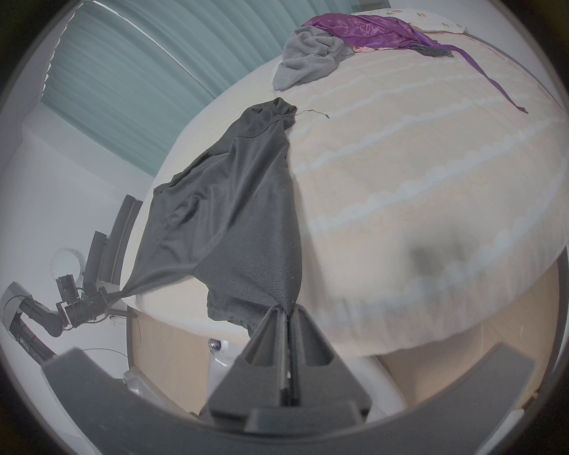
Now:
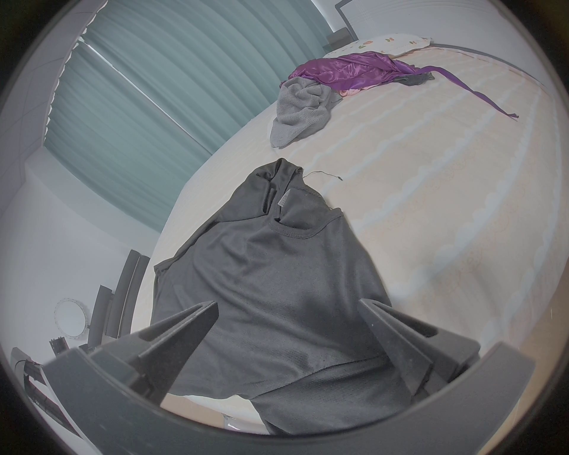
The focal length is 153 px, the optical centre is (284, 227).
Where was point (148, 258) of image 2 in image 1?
[141, 202]
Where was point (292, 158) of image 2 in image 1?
[289, 99]
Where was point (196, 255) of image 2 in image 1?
[186, 185]
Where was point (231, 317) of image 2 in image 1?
[207, 233]
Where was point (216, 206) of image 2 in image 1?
[211, 142]
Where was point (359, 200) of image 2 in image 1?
[339, 134]
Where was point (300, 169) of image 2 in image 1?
[294, 108]
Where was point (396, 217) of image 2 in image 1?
[369, 151]
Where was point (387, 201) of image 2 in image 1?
[365, 138]
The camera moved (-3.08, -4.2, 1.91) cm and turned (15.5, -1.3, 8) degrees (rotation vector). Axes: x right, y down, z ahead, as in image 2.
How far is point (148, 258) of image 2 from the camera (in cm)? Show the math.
Same point in image 1: (141, 202)
Lens distortion: too large to triangulate
Depth by eye ≈ 173.1 cm
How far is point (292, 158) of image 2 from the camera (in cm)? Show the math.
Same point in image 1: (289, 99)
Lens distortion: too large to triangulate
Depth by eye ≈ 30.5 cm
